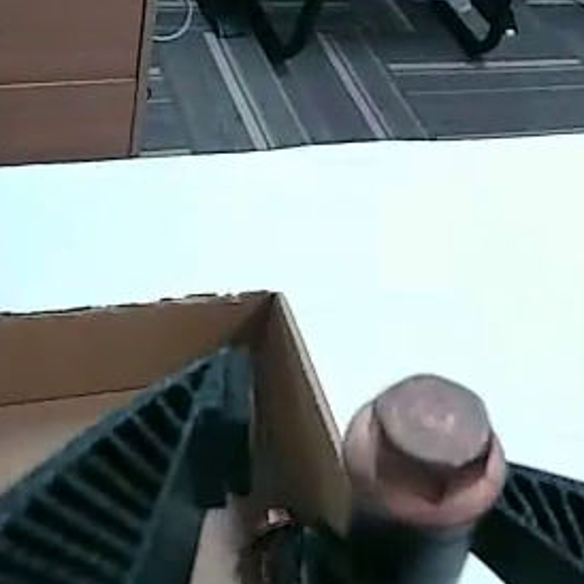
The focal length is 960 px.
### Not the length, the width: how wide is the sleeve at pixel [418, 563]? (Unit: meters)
Approx. 0.018 meters

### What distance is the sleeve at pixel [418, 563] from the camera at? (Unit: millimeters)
Approx. 132 millimeters

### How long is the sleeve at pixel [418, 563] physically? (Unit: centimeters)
Approx. 3.1 centimeters

